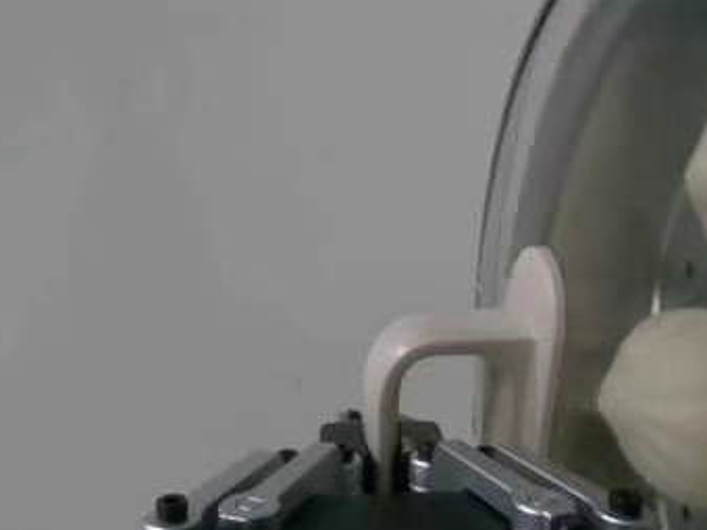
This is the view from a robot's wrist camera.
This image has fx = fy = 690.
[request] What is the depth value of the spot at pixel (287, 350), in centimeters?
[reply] 54.2
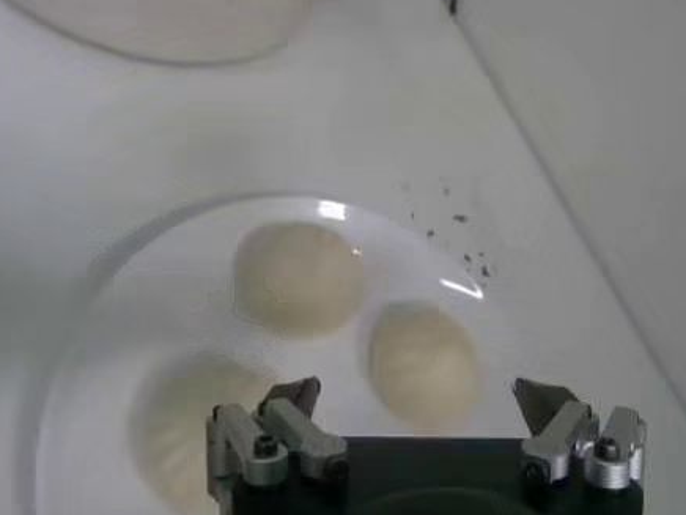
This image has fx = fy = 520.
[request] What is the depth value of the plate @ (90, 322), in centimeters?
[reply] 29.7
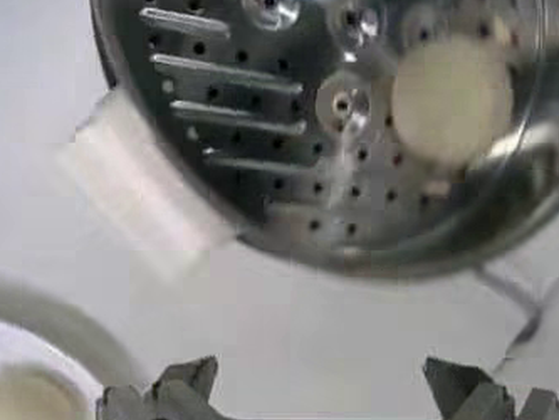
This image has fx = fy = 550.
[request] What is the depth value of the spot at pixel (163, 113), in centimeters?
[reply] 30.5
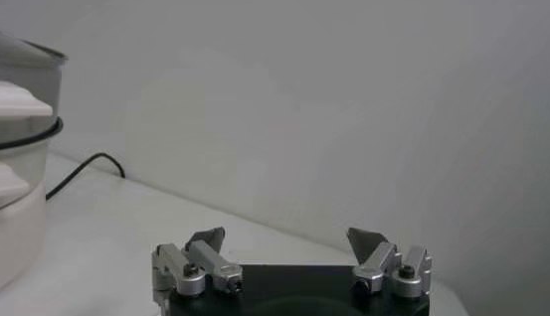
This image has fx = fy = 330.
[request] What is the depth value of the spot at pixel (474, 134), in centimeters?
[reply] 48.1
